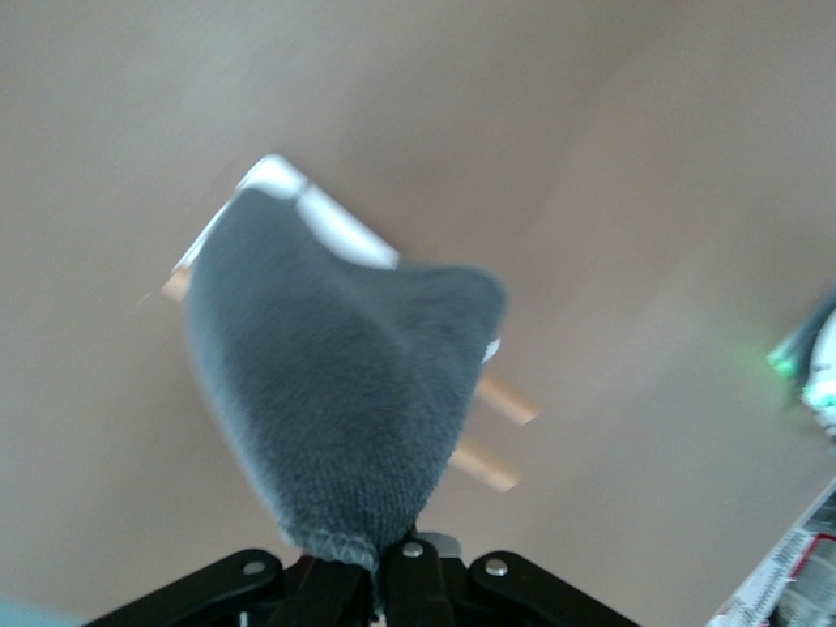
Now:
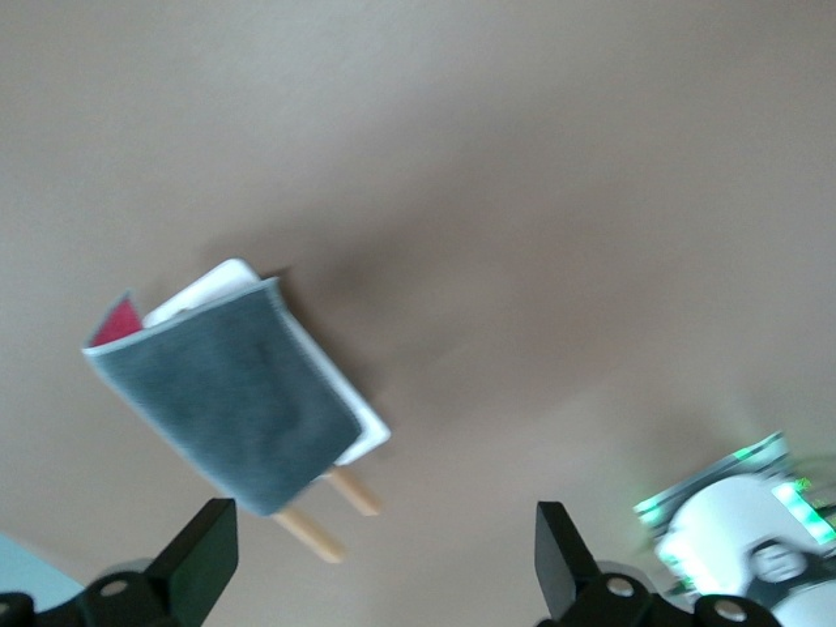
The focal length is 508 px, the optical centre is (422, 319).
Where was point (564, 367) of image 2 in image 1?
[665, 205]
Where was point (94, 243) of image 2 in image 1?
[84, 180]
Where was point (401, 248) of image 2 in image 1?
[458, 96]
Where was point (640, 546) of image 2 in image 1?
[784, 402]
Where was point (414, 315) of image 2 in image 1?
[491, 180]
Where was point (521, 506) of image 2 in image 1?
[654, 392]
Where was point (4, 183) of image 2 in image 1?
out of view
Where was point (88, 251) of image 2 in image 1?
[78, 194]
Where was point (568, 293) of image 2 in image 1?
[650, 109]
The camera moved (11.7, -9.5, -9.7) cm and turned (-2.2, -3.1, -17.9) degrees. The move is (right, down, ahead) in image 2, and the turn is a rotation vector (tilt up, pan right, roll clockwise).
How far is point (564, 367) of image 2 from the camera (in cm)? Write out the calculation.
In image 1: (665, 205)
Lens distortion: small
Without the rotation = (665, 205) rotated by (2.2, 3.1, 17.9) degrees = (729, 269)
Parallax in x = 729 - 564 = 165 px
Pixels from centre = 729 - 422 = 307 px
Depth = (focal length * move right - pixels from centre * move ahead) / parallax = (508 * 11.7 - 307 * (-9.7)) / 165 = (5943.6 - (-2977.9)) / 165 = 8921.5 / 165 = 54.1 cm
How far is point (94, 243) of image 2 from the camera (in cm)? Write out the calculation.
In image 1: (84, 180)
Lens distortion: small
Without the rotation = (84, 180) rotated by (2.2, 3.1, 17.9) degrees = (178, 72)
Parallax in y = 72 - 243 = -171 px
Pixels from centre = 72 - 319 = -247 px
Depth = (focal length * move down - pixels from centre * move ahead) / parallax = (508 * (-9.5) - (-247) * (-9.7)) / (-171) = (-4826 - 2395.9) / (-171) = -7221.9 / (-171) = 42.2 cm
